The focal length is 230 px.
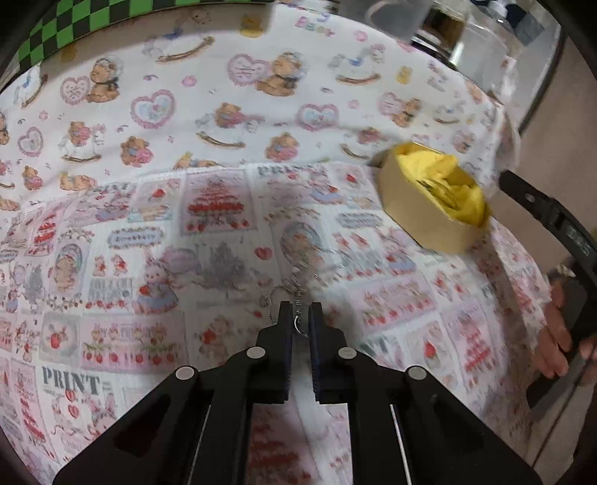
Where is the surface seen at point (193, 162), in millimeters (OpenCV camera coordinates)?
(-92, -77, 179)

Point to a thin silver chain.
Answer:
[289, 289]

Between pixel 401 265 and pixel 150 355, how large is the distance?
0.184 meters

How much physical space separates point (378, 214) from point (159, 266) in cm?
17.9

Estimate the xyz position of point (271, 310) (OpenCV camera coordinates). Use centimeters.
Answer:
(-1.5, 3.6, 13.0)

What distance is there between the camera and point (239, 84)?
12.9 centimetres

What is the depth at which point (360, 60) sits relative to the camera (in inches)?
5.02

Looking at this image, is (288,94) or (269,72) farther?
(288,94)

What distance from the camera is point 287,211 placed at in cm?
17.1

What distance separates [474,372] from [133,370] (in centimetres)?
23.6

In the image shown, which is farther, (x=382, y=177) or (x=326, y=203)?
(x=382, y=177)

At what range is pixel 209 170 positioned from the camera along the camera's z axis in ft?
0.609

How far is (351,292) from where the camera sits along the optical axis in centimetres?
14.6

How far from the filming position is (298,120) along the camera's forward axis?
0.171 m

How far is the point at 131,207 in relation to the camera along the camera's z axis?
14.4 cm

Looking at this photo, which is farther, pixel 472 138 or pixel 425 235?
pixel 472 138

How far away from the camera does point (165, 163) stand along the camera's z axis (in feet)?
0.552
